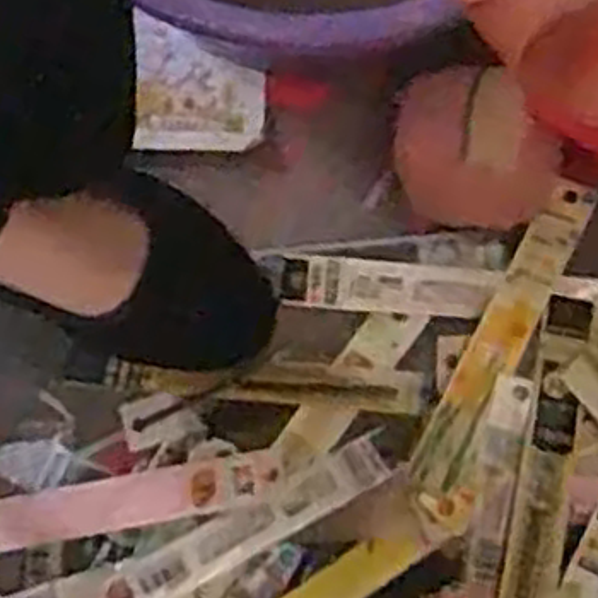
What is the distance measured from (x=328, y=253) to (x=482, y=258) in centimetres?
7.8

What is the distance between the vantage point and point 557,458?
54.2 centimetres

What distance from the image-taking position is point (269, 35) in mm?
513

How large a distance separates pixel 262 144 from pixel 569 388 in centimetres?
20.4

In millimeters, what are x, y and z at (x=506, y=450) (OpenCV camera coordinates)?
(99, 72, 548)

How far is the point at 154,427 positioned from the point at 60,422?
0.046 meters

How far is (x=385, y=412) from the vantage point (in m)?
0.563

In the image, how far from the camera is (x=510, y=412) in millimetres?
552

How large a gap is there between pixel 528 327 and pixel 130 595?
23.0cm

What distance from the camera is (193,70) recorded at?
620 millimetres

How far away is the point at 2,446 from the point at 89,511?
5.3 cm

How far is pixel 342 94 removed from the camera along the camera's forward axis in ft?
1.977

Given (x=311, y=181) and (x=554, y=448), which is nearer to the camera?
(x=554, y=448)

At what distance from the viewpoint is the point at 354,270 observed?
1.904 feet

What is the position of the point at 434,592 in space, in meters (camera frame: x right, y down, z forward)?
(0.063, 0.136, 0.534)

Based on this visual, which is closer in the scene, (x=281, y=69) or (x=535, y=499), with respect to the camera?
(x=535, y=499)

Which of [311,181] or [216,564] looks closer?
[216,564]

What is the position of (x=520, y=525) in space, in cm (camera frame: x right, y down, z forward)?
(10.3, 10.6, 53.6)

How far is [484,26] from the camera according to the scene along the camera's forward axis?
0.514 feet

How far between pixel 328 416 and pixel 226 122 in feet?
0.548

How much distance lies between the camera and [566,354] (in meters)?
0.560
